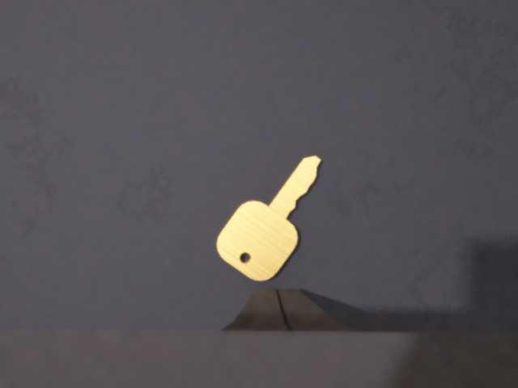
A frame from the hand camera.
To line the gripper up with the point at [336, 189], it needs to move 2 centimetres to the right.
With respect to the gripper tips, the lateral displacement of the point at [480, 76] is 7 centimetres to the right.
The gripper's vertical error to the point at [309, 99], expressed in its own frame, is 7 centimetres up.
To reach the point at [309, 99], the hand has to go right.
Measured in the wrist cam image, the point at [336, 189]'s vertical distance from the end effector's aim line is 4 centimetres up.
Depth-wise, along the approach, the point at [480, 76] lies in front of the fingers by 1 centimetre.
